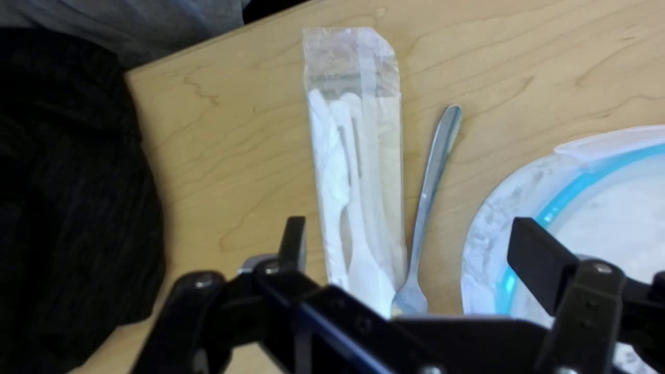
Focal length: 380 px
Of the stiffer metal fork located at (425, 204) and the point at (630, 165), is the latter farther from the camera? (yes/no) No
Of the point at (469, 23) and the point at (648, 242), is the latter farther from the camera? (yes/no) No
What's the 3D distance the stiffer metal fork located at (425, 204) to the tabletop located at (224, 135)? ~5.2 inches
